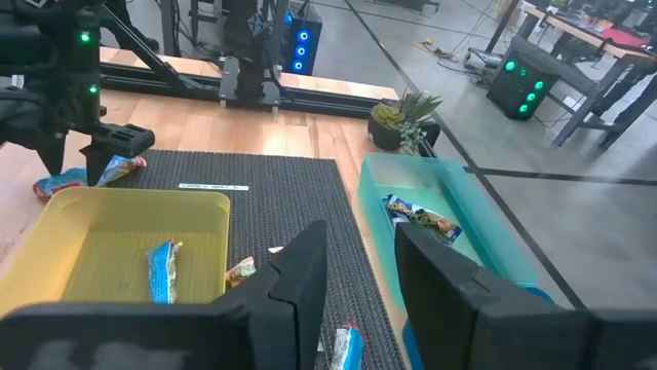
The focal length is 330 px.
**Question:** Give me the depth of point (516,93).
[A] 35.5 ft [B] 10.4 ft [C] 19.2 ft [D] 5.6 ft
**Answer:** B

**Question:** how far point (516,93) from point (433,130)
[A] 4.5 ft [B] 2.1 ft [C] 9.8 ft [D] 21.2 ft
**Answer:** C

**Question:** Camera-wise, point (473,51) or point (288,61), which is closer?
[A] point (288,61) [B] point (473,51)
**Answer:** A

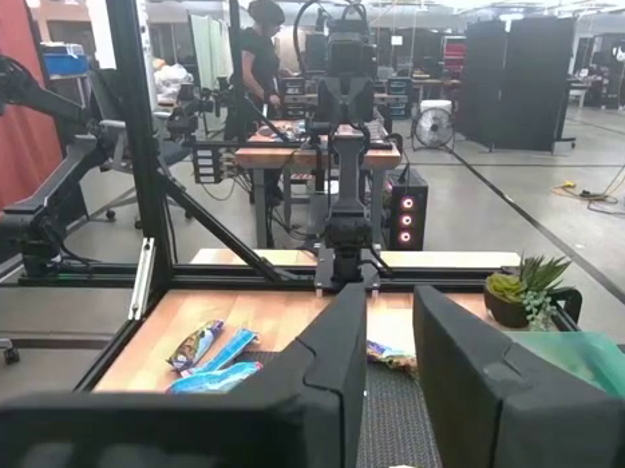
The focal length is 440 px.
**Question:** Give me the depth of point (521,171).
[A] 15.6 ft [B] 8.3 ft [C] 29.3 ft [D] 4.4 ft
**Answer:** A

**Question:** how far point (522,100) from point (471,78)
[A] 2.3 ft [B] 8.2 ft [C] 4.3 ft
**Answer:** A

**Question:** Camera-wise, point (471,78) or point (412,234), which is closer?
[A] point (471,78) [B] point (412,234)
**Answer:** B

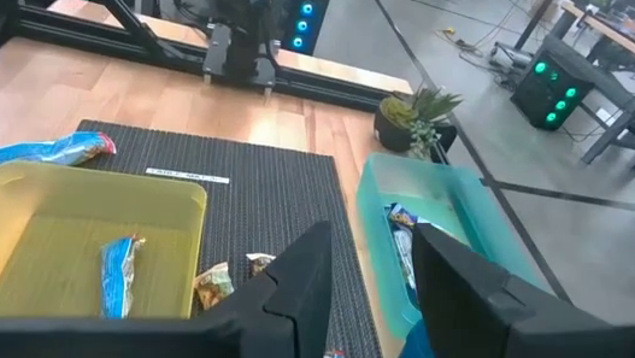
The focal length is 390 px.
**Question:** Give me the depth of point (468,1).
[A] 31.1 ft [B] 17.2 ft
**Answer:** B

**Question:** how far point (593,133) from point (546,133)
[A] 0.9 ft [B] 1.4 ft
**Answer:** B

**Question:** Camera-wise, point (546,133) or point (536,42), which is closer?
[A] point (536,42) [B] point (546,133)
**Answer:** B

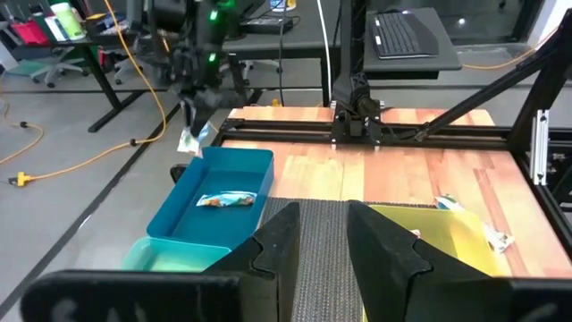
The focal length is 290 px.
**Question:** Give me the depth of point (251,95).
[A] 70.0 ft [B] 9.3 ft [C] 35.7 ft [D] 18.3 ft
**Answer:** B

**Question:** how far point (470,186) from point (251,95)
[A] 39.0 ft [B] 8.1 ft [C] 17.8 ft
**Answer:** B

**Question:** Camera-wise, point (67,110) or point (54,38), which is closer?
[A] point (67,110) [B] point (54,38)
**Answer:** B

